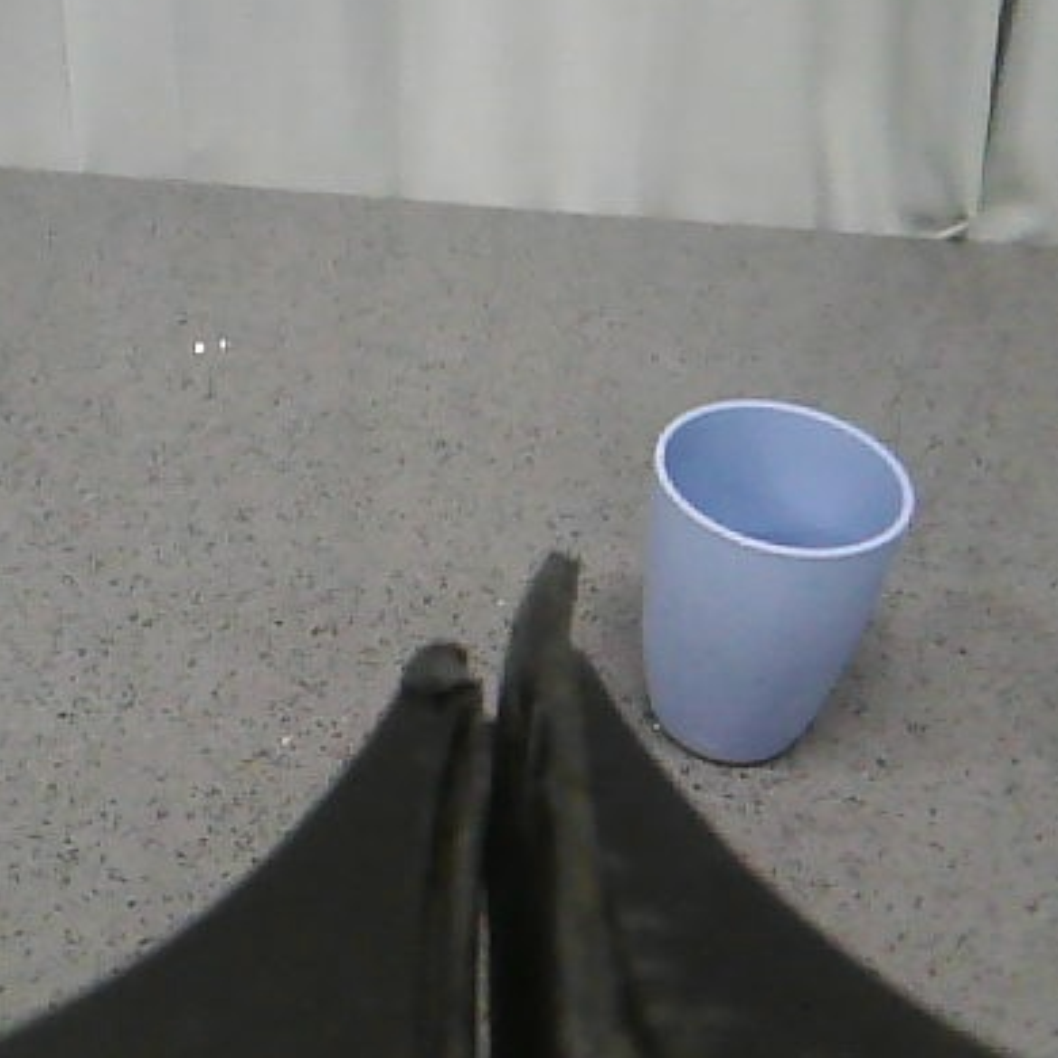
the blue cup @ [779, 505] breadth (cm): 6.9
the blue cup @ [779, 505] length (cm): 11.8
